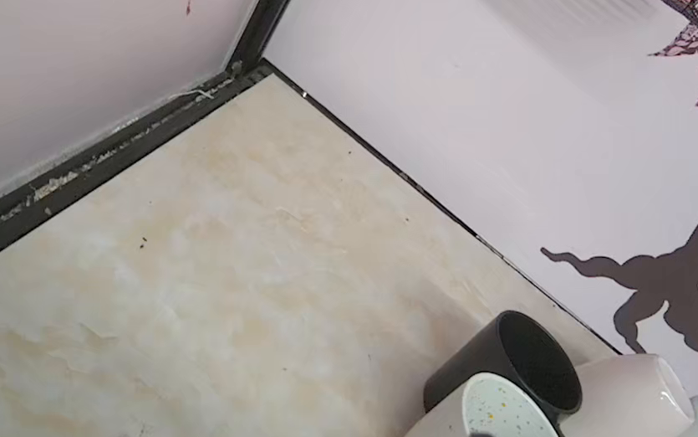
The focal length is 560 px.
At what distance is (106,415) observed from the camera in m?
0.347

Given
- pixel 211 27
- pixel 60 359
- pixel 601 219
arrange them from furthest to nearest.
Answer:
1. pixel 601 219
2. pixel 211 27
3. pixel 60 359

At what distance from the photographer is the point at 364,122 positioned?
76.2cm

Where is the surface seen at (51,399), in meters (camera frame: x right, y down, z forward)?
(-0.179, 0.100, 0.333)

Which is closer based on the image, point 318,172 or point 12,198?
point 12,198

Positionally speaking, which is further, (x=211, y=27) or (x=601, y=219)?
(x=601, y=219)

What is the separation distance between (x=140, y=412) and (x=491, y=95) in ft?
1.745

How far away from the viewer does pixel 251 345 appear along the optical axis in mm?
442

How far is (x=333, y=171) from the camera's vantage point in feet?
2.178

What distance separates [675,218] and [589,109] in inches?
6.33

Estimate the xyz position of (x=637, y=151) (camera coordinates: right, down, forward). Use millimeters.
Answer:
(336, -78, 693)

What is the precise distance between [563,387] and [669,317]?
14.38 inches

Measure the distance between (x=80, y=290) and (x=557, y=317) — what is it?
0.560 m

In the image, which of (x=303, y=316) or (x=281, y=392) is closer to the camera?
(x=281, y=392)

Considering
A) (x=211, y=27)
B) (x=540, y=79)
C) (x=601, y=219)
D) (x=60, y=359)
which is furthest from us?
(x=601, y=219)

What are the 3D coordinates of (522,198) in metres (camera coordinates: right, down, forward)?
(0.220, -0.028, 0.750)

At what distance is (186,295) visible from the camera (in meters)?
0.434

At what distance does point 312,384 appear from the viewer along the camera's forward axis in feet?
1.483

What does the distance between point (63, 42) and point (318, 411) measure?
0.324 m

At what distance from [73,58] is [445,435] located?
1.234ft

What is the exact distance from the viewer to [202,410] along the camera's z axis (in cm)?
38.6

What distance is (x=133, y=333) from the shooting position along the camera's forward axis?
1.278 feet

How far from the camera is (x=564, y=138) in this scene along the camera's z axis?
707 mm
